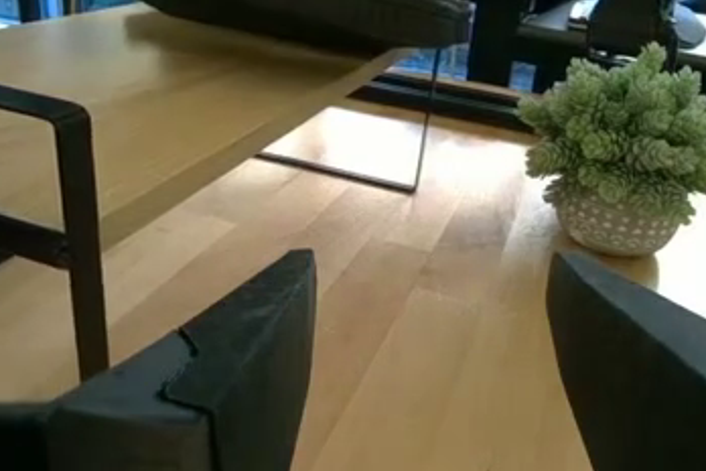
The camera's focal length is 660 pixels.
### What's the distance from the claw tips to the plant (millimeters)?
approximately 367 mm

